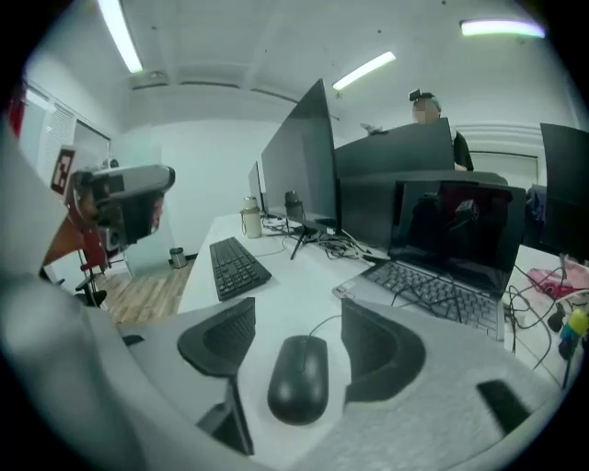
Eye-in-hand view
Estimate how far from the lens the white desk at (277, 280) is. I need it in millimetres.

343 millimeters

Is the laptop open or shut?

The laptop is open.

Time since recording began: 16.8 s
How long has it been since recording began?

It has been 16.8 s since recording began.

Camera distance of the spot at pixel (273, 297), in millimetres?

278 millimeters

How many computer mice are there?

One mouse

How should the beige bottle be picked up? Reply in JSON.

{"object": "beige bottle", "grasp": "around the sides of the body", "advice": "keep it upright and lift it clear of the cables"}

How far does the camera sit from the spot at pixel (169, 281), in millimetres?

1590 millimeters

